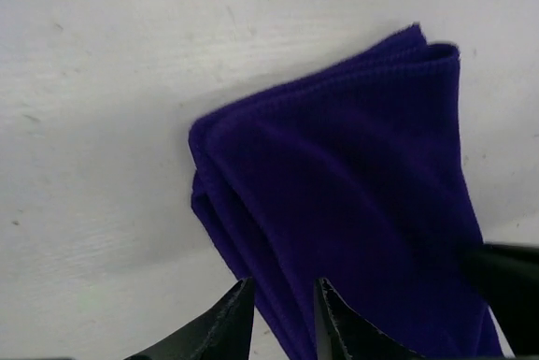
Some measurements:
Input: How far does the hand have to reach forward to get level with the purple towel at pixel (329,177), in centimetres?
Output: about 7.4 centimetres
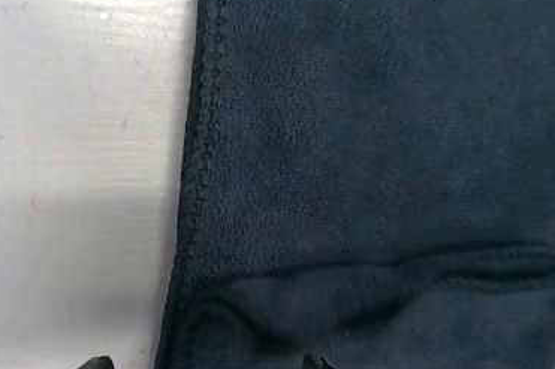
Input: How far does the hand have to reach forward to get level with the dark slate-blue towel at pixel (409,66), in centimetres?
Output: about 7.6 centimetres
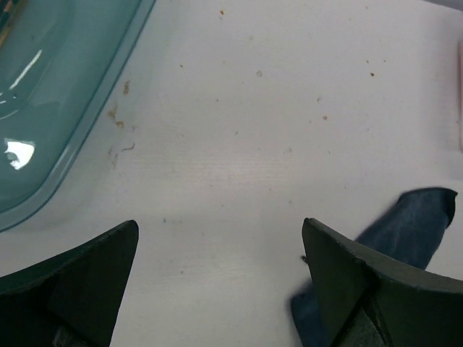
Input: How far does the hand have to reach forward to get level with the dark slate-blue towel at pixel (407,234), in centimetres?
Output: about 12.6 centimetres
